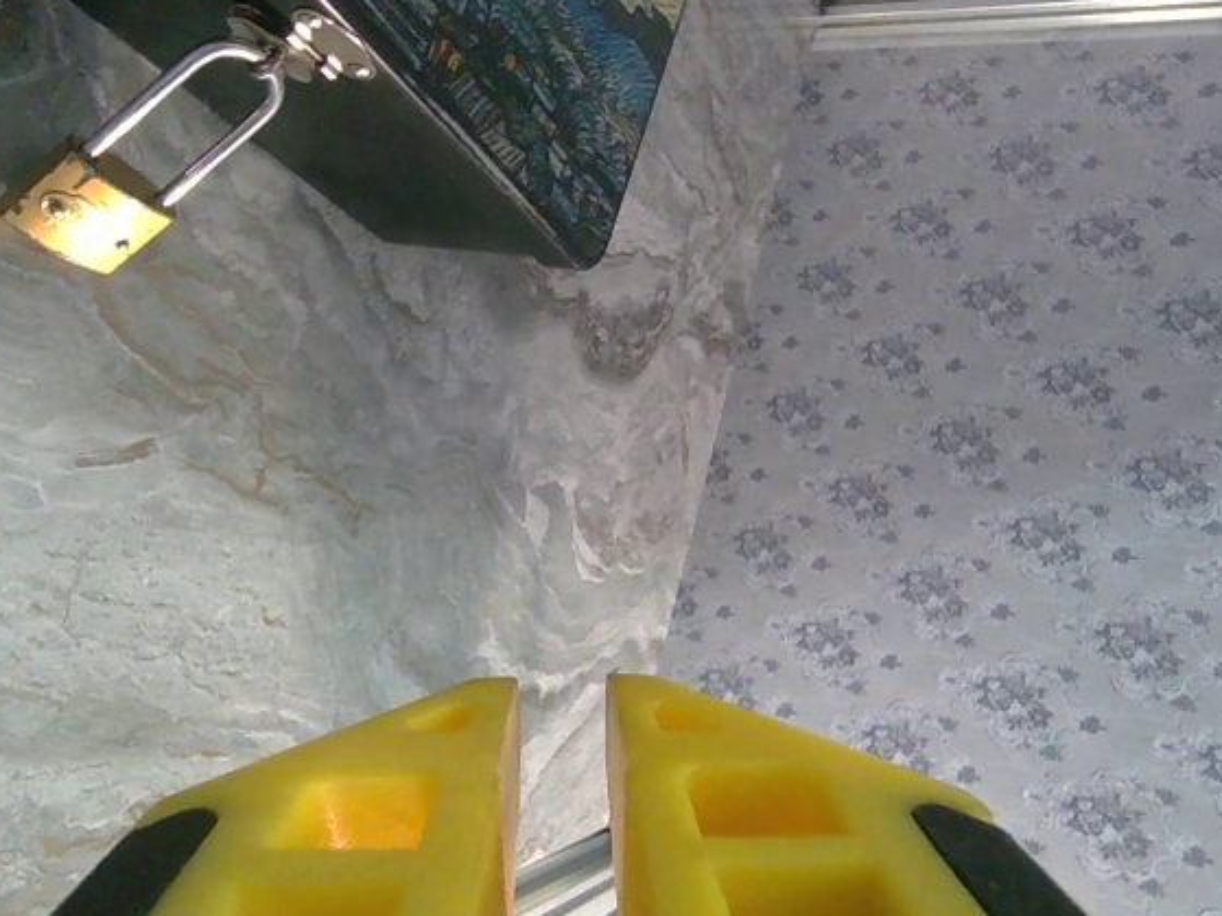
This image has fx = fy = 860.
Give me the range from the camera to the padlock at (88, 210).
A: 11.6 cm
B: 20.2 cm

B

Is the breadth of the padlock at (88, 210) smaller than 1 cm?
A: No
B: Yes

A

